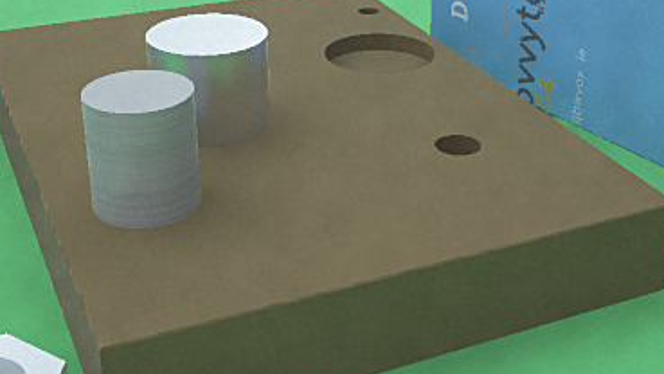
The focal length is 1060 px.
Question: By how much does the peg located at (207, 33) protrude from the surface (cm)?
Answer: 2.8

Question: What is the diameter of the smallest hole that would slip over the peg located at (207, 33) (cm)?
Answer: 3.5

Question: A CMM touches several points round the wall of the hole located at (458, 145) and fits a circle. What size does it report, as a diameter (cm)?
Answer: 1.4

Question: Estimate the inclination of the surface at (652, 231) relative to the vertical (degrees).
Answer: 0

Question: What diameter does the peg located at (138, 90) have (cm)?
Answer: 2.7

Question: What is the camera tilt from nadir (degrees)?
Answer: 62

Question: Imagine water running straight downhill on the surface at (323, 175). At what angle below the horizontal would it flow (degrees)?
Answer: 0

